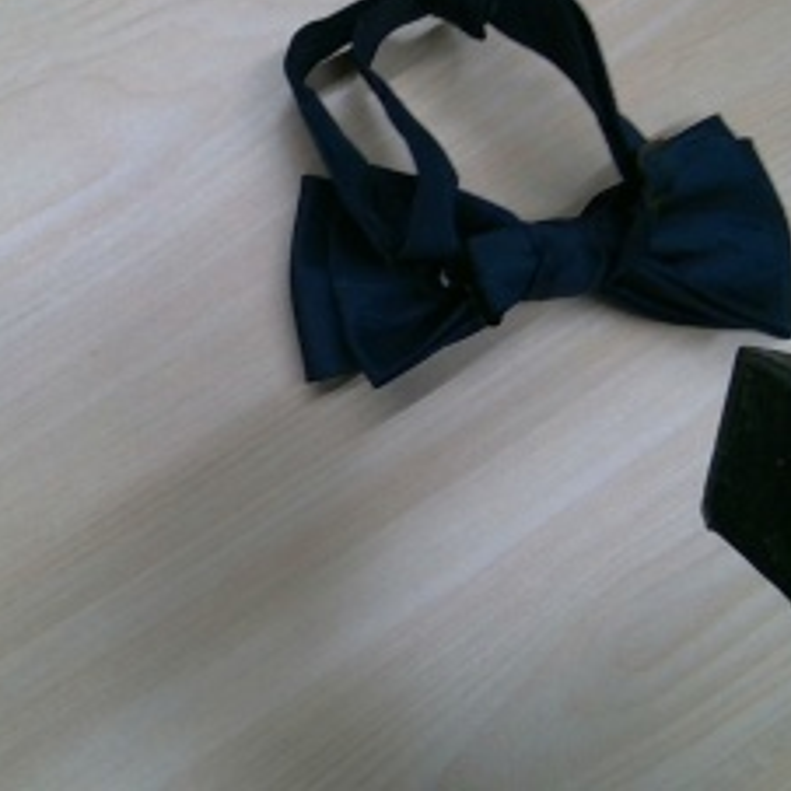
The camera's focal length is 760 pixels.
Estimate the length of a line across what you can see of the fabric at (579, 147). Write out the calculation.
Real size ≈ 9.9 cm
Opposite edges: (307, 179), (728, 131)
Size in pixels = √((728 - 307)² + (179 - 131)²) = 424 px
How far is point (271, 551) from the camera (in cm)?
16.9
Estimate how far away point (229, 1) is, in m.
0.187
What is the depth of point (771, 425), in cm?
8.5
